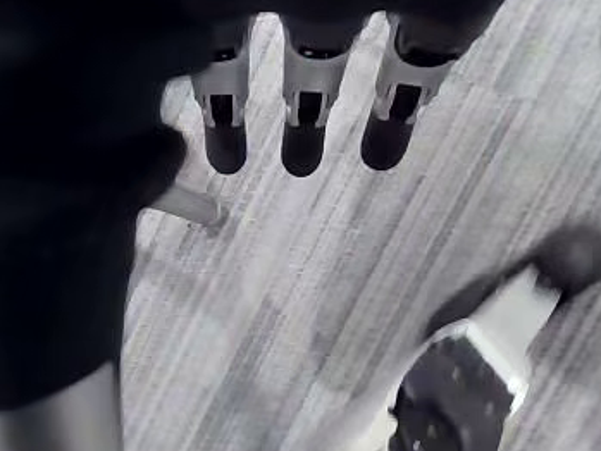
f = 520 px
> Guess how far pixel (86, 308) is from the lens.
66 mm
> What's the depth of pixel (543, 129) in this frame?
577 mm
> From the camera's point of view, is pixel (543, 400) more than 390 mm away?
yes
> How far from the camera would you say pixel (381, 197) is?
597 mm
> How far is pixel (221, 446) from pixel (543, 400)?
344 mm
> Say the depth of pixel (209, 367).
607 mm
